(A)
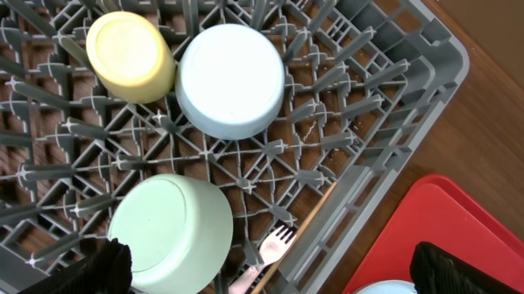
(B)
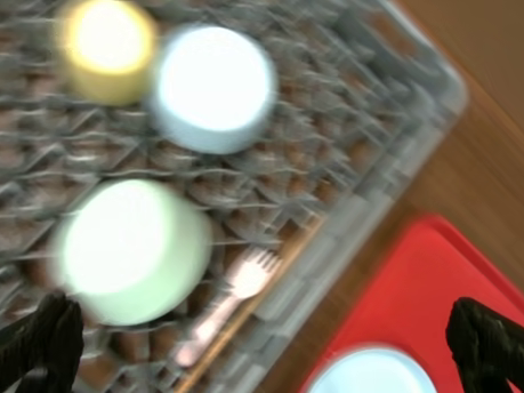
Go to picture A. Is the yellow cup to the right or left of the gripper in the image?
Left.
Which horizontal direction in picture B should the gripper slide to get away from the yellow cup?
Right.
